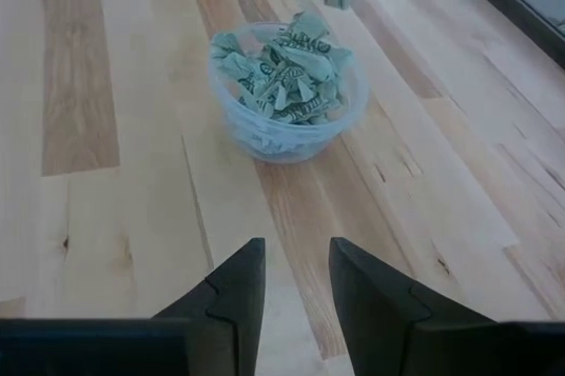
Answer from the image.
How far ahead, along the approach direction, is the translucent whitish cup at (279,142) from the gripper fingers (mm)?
109mm along the approach axis.
